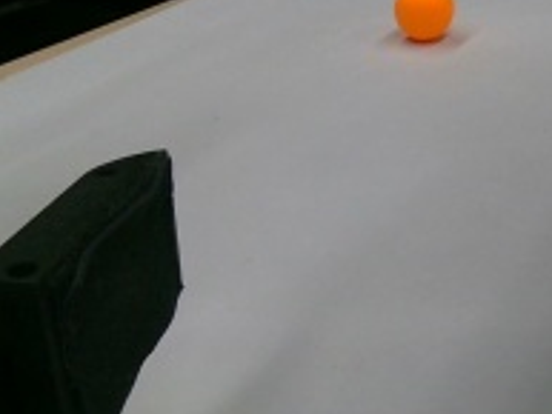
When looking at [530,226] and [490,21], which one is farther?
[490,21]

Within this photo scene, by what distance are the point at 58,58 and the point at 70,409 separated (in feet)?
1.454

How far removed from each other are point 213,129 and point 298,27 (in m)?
0.164

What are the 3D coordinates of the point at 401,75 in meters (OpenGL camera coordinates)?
(0.076, 0.080, -0.367)

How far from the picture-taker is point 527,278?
0.210 metres

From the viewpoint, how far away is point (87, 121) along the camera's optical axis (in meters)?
0.376

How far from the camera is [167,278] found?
0.098 meters

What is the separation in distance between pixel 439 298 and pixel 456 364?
2.9 centimetres

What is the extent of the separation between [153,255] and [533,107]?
0.274 metres

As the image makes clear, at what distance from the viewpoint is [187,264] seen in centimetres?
25.1

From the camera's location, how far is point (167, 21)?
0.522 meters

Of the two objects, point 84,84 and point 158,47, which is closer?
point 84,84

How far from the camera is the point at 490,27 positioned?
0.417 metres

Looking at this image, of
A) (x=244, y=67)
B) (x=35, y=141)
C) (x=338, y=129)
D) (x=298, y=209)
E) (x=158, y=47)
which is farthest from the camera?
(x=158, y=47)

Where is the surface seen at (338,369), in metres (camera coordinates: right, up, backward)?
(0.020, -0.050, -0.193)

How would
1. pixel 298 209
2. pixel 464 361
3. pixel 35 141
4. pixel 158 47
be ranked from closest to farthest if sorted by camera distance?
pixel 464 361
pixel 298 209
pixel 35 141
pixel 158 47

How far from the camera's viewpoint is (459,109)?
32.0 centimetres

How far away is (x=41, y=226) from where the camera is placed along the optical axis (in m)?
0.084

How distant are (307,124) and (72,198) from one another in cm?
25.1

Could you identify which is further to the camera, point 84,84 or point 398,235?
point 84,84

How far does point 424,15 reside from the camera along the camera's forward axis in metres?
0.389

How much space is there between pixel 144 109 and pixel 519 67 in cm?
22.5

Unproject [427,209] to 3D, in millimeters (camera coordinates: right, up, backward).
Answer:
(63, -1, -254)
